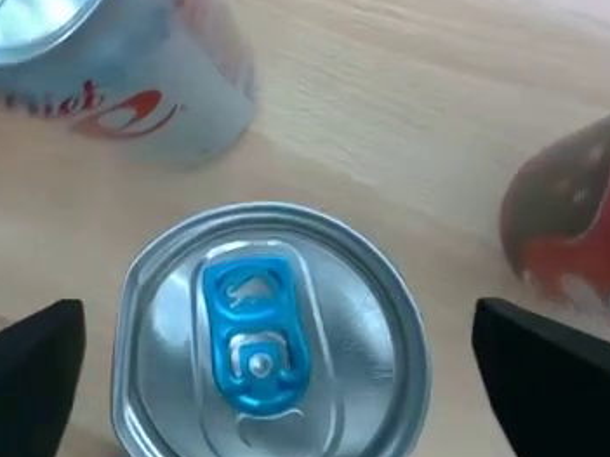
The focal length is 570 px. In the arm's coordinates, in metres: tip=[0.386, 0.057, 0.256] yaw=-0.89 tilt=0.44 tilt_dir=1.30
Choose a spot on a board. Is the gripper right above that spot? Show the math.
Board: pixel (381, 80)
Going straight down, the gripper lands at: (346, 282)
Offset right in the picture ≈ 0.012 m
Offset up in the picture ≈ 0.077 m
Picture right, in the arm's axes = (cos(yaw), sin(yaw)) = (cos(-0.89), sin(-0.89)) = (0.629, -0.777)
Picture up, in the arm's axes = (-sin(yaw), cos(yaw)) = (0.777, 0.629)
Move = offset right × picture right + offset up × picture up = 0.012 × (0.629, -0.777) + 0.077 × (0.777, 0.629) = (0.067, 0.039) m
Goal = tip + move = (0.386, 0.057) + (0.067, 0.039) = (0.453, 0.096) m
Distance to move = √(0.067² + 0.039²) = 0.078 m
Lined up (within 0.02 m)? 0.078 ≥ 0.02, so no
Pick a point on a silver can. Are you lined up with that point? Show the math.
Silver can: pixel (68, 28)
Going straight down, the gripper lands at: (346, 282)
Offset right in the picture ≈ -0.043 m
Offset up in the picture ≈ 0.058 m
Picture right, in the arm's axes = (cos(yaw), sin(yaw)) = (cos(-0.89), sin(-0.89)) = (0.629, -0.777)
Picture up, in the arm's axes = (-sin(yaw), cos(yaw)) = (0.777, 0.629)
Move = offset right × picture right + offset up × picture up = -0.043 × (0.629, -0.777) + 0.058 × (0.777, 0.629) = (0.018, 0.070) m
Goal = tip + move = (0.386, 0.057) + (0.018, 0.070) = (0.404, 0.127) m
Distance to move = √(0.018² + 0.070²) = 0.072 m
Lined up (within 0.02 m)? 0.072 ≥ 0.02, so no
